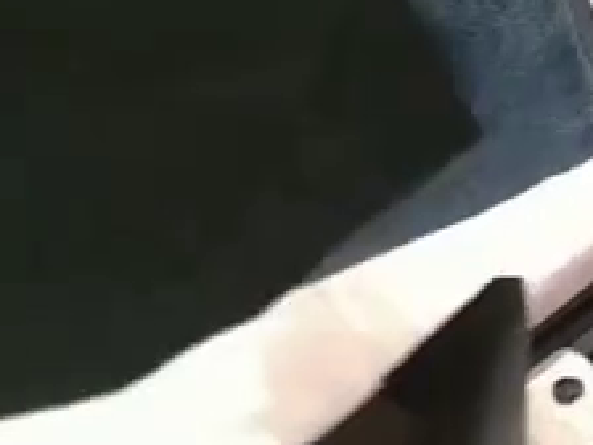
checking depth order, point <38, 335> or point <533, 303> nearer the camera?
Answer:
point <38, 335>
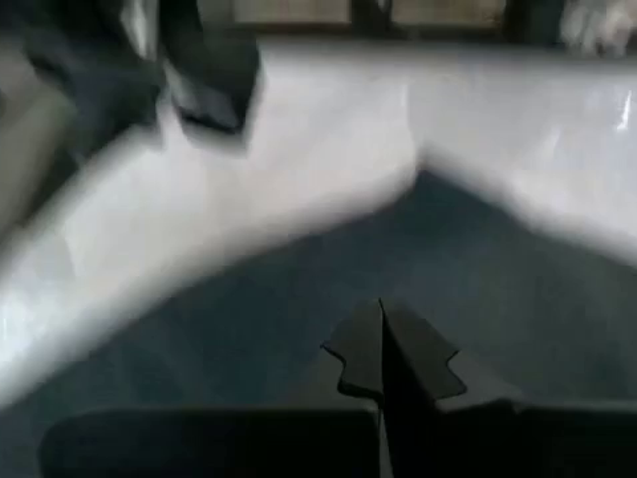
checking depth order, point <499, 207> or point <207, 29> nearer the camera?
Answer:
point <207, 29>
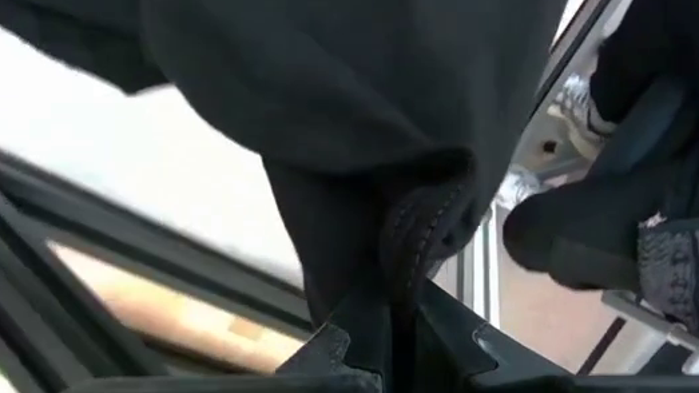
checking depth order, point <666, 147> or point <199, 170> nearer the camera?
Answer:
point <199, 170>
